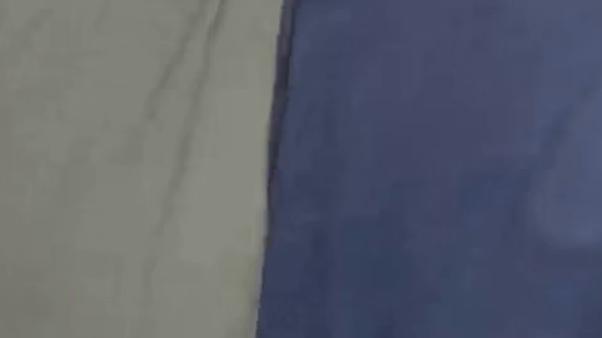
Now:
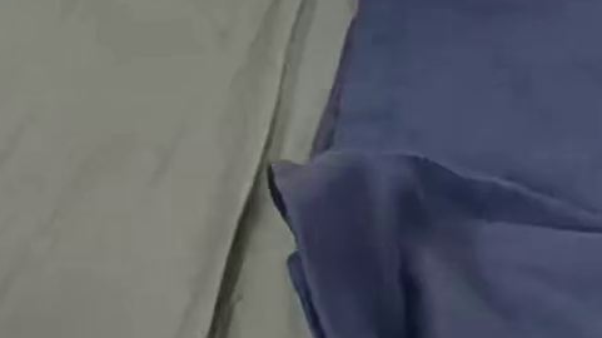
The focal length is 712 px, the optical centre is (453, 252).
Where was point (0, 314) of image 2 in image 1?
[26, 46]
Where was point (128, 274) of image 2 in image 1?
[136, 12]
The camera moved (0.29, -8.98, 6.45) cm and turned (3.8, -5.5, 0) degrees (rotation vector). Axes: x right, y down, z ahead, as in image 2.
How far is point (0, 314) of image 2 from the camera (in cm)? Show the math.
Same point in image 1: (26, 46)
Lens distortion: too large to triangulate
Depth ≈ 21.3 cm
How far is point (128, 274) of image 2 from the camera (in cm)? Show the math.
Same point in image 1: (136, 12)
Lens distortion: too large to triangulate
Depth ≈ 22.4 cm
